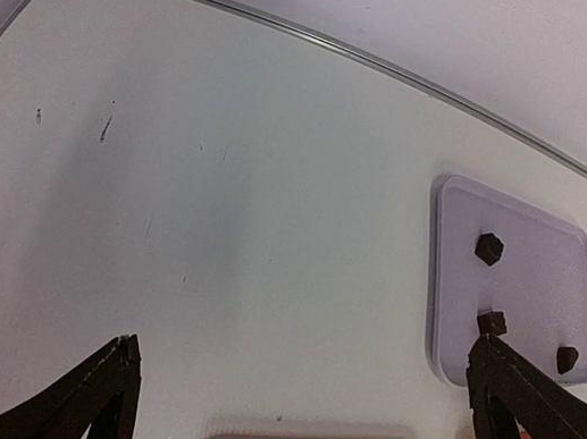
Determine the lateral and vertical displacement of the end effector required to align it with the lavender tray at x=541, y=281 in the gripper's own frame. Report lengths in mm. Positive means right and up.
(283, -203)
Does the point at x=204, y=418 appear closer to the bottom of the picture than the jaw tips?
yes
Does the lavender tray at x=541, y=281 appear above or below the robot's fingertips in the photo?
above
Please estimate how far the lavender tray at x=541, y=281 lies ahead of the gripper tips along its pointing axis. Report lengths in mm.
233
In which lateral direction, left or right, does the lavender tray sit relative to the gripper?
right
